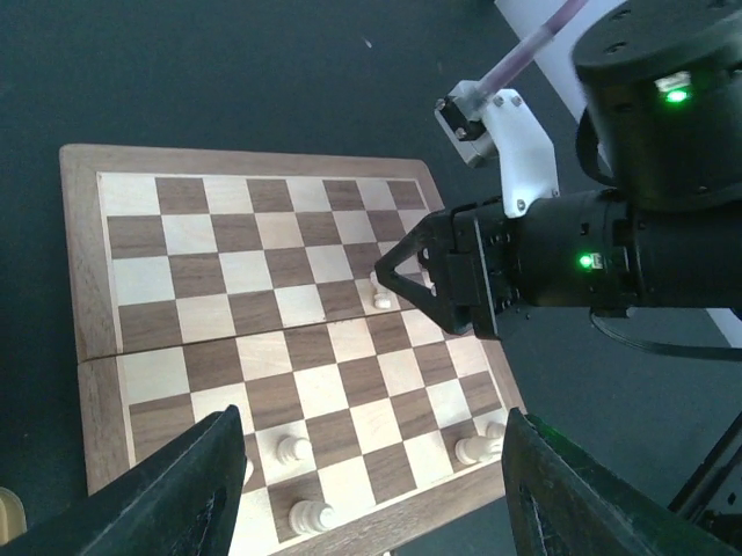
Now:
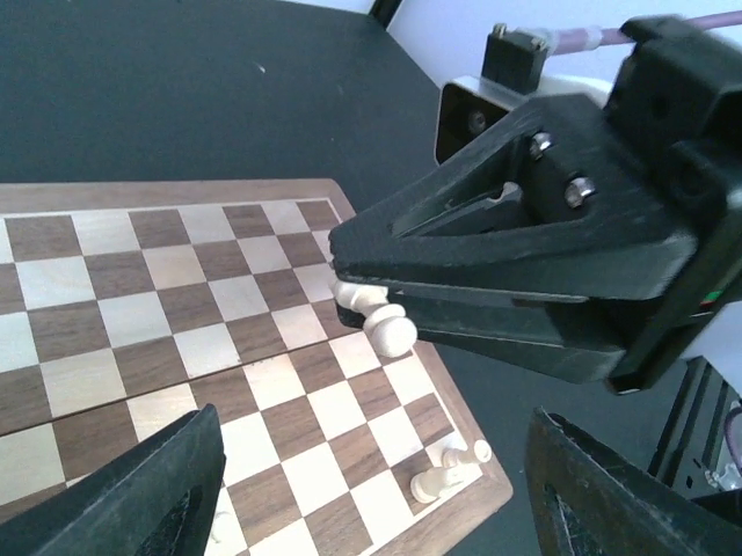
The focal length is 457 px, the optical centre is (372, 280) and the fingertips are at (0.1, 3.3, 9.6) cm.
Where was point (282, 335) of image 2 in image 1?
[362, 301]
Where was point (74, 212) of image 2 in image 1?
[205, 176]
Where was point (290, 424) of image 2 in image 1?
[360, 378]
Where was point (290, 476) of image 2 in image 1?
[356, 420]
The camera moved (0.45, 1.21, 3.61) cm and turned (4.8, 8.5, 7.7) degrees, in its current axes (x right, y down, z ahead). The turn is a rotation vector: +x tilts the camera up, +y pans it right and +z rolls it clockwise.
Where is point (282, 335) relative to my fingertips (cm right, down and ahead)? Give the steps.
Match in image 1: (362, 301)
Lens distortion: small
Corrected for the turn = (362, 301) rotated by (-4.8, -8.5, -7.7) degrees = (299, 346)
Disparity in x = 299 - 282 = 17 px
Pixels from centre = 299 - 372 = -73 px
Depth = (focal length * move right - pixels from centre * move ahead) / disparity = (457 * 0.45 - (-73) * 3.61) / 17 = (205.65 - (-263.53)) / 17 = 469.18 / 17 = 27.6 cm
Right of the camera = (x - centre x) * depth / focal length = (282 - 372) * 27.6 / 457 = -5.4 cm
Down from the camera = (y - centre y) * depth / focal length = (335 - 280) * 27.6 / 457 = 3.3 cm
Offset = (right, down, depth) - fingertips = (-5.4, 3.3, 27.6) - (0.1, 3.3, 9.6) = (-5.5, 0.0, 18.0) cm
Between the fingers? no
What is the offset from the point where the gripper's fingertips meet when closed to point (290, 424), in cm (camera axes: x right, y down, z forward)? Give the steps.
Match in image 1: (360, 378)
Lens distortion: small
Corrected for the turn = (360, 378) rotated by (-4.8, -8.5, -7.7) degrees = (307, 426)
Disparity in x = 307 - 290 = 17 px
Pixels from centre = 307 - 372 = -65 px
Depth = (focal length * move right - pixels from centre * move ahead) / disparity = (457 * 0.45 - (-65) * 3.61) / 17 = (205.65 - (-234.65)) / 17 = 440.3 / 17 = 25.9 cm
Right of the camera = (x - centre x) * depth / focal length = (290 - 372) * 25.9 / 457 = -4.6 cm
Down from the camera = (y - centre y) * depth / focal length = (424 - 280) * 25.9 / 457 = 8.2 cm
Offset = (right, down, depth) - fingertips = (-4.6, 8.2, 25.9) - (0.1, 3.3, 9.6) = (-4.7, 4.9, 16.3) cm
Between the fingers? no
